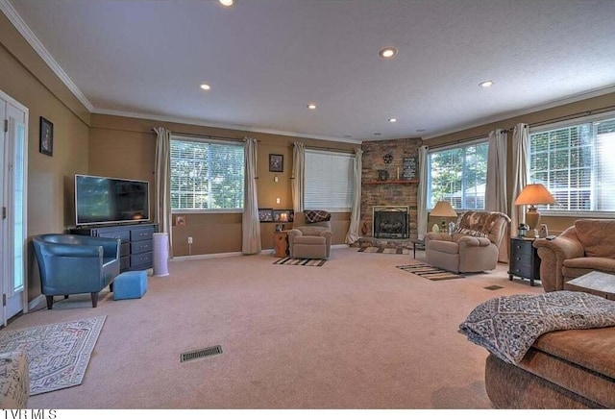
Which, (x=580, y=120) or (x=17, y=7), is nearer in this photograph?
(x=17, y=7)

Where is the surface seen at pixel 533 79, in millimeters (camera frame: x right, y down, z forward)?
(2855, -1643, 3670)

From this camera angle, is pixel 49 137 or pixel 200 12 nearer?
pixel 200 12

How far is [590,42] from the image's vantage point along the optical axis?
2.82m

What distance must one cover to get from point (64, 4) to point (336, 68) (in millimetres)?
2499

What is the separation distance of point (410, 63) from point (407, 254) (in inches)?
157

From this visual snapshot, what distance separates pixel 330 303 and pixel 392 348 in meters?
1.04

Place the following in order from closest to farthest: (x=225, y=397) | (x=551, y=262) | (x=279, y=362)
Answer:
(x=225, y=397)
(x=279, y=362)
(x=551, y=262)

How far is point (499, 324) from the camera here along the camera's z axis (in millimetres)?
1368

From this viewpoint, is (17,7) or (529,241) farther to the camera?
(529,241)

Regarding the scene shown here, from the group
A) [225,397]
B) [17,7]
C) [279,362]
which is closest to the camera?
[225,397]

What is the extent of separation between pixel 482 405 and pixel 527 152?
4740 mm

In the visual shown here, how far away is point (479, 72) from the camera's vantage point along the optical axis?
3.48m

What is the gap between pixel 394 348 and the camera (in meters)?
2.14

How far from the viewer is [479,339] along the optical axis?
1412mm

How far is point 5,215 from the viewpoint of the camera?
2551 millimetres

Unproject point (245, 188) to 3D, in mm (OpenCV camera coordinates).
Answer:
(-1265, -422, 5938)

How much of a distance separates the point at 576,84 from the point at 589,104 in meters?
0.61

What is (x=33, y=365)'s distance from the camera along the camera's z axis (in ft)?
6.21

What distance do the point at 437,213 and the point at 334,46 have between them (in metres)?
3.60

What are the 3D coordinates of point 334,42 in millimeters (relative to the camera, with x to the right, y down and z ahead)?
(266, -1617, 2820)

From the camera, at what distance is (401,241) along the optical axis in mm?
6871

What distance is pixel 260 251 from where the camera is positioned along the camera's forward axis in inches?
240
